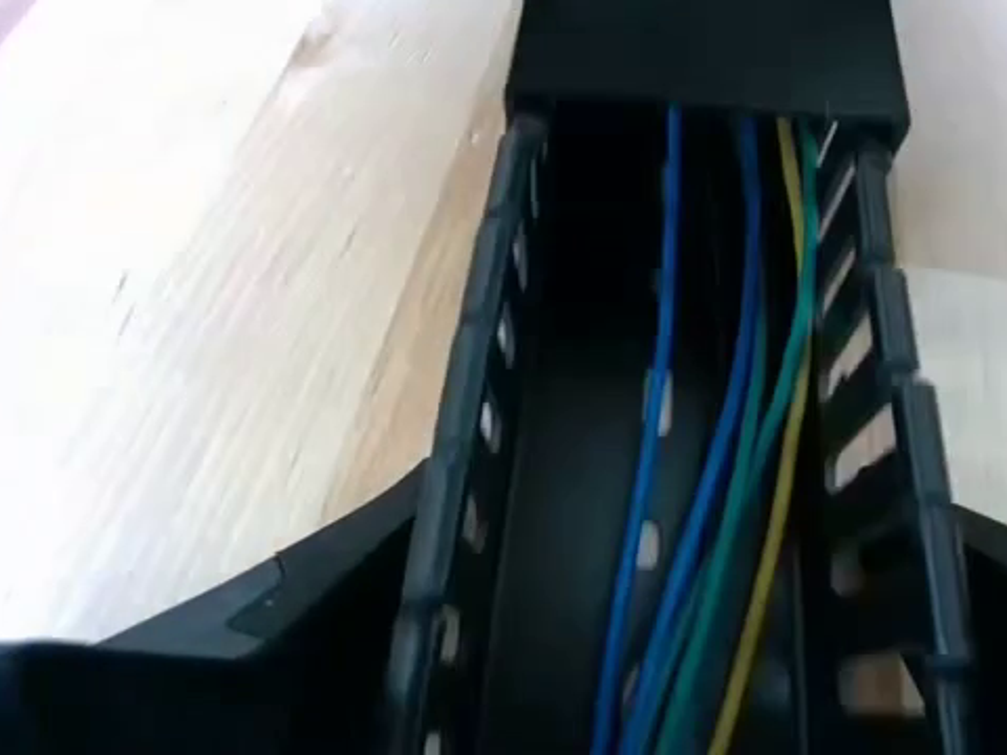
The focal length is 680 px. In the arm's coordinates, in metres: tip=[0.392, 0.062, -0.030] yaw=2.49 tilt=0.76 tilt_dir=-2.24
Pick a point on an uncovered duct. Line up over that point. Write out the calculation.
Uncovered duct: at (468, 420)
Where the gripper would land: (654, 510)
Error right in the image ≈ -0.026 m
Error up in the image ≈ 0.001 m
Image right, in the arm's axes = (cos(yaw), sin(yaw)) = (cos(2.49), sin(2.49)) = (-0.795, 0.606)
Image up, in the arm's axes = (-sin(yaw), cos(yaw)) = (-0.606, -0.795)
Move = error right · image right + error up · image up = -0.026 · (-0.795, 0.606) + 0.001 · (-0.606, -0.795) = (0.020, -0.017) m
New position = tip + move = (0.392, 0.062) + (0.020, -0.017) = (0.412, 0.045) m
Distance to move = √(0.020² + (-0.017)²) = 0.026 m
Lined up before the move (within 0.02 m)? 0.026 ≥ 0.02, so no
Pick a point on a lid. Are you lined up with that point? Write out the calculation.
Lid: at (705, 61)
Where the gripper would land: (654, 510)
Error right in the image ≈ 0.005 m
Error up in the image ≈ 0.055 m
Image right, in the arm's axes = (cos(yaw), sin(yaw)) = (cos(2.49), sin(2.49)) = (-0.795, 0.606)
Image up, in the arm's axes = (-sin(yaw), cos(yaw)) = (-0.606, -0.795)
Move = error right · image right + error up · image up = 0.005 · (-0.795, 0.606) + 0.055 · (-0.606, -0.795) = (-0.037, -0.041) m
New position = tip + move = (0.392, 0.062) + (-0.037, -0.041) = (0.355, 0.021) m
Distance to move = √((-0.037)² + (-0.041)²) = 0.055 m
Lined up (within 0.02 m)? 0.055 ≥ 0.02, so no
